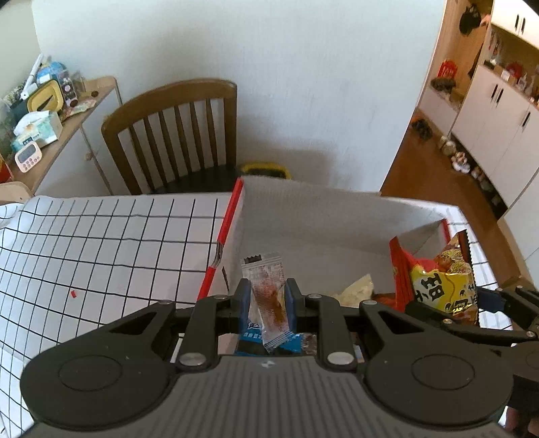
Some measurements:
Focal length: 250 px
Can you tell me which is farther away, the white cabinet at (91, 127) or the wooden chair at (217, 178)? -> the wooden chair
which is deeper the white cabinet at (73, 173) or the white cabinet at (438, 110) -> the white cabinet at (438, 110)
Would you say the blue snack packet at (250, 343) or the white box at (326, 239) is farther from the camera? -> the white box
